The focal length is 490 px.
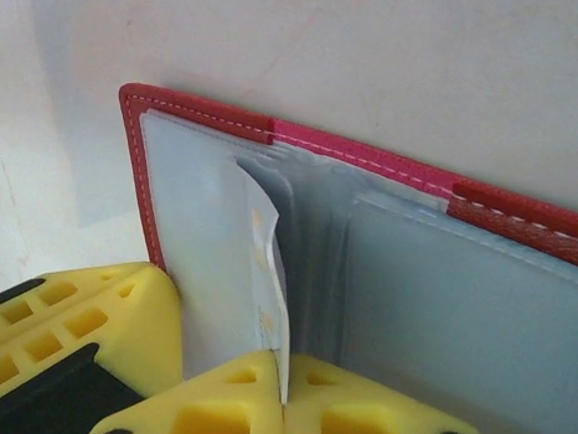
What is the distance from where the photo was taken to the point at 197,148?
12.0 cm

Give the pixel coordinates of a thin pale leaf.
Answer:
(267, 265)

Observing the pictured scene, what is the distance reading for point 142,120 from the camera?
136 millimetres

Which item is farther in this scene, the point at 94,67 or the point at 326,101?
the point at 94,67

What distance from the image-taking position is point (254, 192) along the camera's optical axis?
105 mm

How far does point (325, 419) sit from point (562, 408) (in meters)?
0.036

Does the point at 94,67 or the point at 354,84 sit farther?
the point at 94,67

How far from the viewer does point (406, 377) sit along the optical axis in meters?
0.096

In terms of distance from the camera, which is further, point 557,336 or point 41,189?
point 41,189

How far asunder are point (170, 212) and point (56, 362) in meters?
0.049

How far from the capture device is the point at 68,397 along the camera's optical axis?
0.364ft

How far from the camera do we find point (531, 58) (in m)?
0.067

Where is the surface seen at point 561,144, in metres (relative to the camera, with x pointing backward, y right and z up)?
(-0.067, 0.037, 0.010)

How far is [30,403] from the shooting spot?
4.15 inches

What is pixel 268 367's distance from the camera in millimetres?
84

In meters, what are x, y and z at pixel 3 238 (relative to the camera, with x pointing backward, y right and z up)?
(-0.408, -0.243, -0.018)

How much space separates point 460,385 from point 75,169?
0.190 m

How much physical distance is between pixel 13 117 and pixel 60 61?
105mm
